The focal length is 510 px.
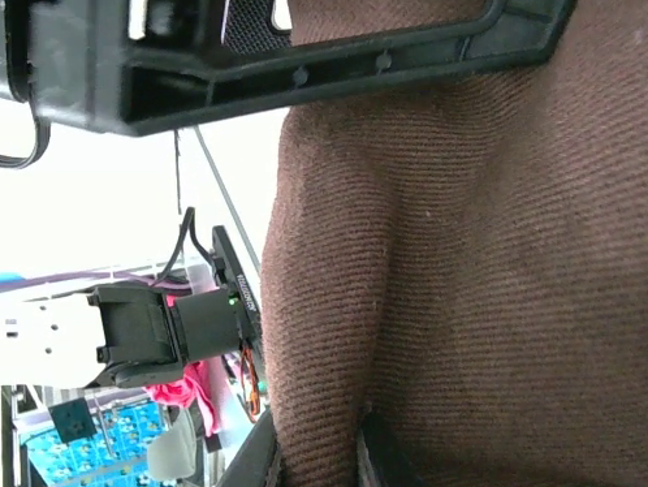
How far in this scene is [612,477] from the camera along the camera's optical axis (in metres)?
0.10

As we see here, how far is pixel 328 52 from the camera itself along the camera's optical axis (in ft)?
0.33

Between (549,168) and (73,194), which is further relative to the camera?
(73,194)

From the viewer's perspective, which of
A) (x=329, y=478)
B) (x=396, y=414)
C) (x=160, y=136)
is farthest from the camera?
(x=160, y=136)

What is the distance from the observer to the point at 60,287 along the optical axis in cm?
77.7

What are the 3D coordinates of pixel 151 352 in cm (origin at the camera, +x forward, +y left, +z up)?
(42.1, 14.4, -9.1)

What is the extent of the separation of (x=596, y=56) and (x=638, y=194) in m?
0.03

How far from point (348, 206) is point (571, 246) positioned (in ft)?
0.14

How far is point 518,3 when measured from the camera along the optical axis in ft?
0.35

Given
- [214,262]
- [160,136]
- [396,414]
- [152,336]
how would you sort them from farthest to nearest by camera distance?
[160,136] → [214,262] → [152,336] → [396,414]

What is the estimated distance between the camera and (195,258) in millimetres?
739

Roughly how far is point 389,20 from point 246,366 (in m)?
0.41

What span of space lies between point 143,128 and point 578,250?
84 millimetres

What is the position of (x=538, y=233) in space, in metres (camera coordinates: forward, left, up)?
(0.102, -0.042, 0.002)

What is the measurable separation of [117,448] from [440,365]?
3.93 metres

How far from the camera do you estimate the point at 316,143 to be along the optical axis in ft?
0.38

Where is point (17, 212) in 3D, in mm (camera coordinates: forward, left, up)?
(679, 417, 42)

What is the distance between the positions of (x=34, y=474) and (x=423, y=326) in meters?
4.15

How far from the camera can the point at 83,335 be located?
38.7cm

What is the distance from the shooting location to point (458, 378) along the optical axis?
4.19 inches

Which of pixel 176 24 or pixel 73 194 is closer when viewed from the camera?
pixel 176 24

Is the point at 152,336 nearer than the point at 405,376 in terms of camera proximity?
No

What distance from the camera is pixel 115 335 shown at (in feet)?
1.33
